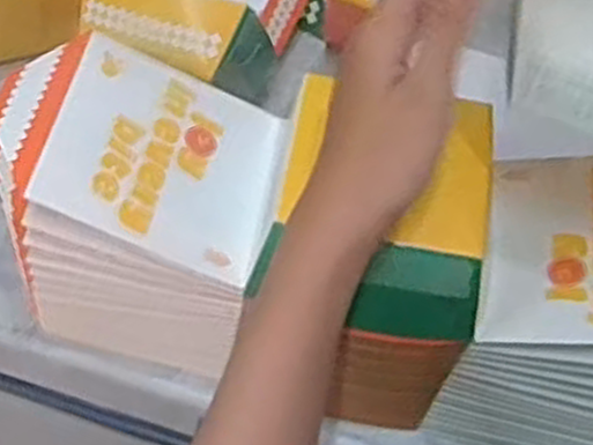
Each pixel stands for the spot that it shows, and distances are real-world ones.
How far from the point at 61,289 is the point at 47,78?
0.107m

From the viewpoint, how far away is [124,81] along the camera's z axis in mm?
442

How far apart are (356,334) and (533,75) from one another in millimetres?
134

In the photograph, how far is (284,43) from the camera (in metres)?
0.652

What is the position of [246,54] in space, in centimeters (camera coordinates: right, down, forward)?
(-3.1, -9.9, 54.6)

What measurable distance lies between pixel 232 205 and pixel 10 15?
0.740 ft

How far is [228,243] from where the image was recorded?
43.1 cm

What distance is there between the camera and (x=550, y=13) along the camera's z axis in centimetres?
36.1

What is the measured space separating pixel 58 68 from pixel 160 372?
0.174m

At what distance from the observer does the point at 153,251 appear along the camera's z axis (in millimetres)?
409

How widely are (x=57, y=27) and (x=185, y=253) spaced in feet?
0.767

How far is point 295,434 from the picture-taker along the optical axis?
0.346 meters

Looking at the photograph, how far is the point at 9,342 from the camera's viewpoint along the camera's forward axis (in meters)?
0.506

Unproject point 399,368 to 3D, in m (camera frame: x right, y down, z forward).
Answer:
(0.048, 0.070, 0.437)

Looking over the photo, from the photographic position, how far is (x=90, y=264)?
428mm

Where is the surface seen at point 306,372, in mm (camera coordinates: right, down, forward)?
(3, 58, 347)

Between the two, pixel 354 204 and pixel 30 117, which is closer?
pixel 354 204

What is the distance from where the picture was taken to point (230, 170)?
453 millimetres
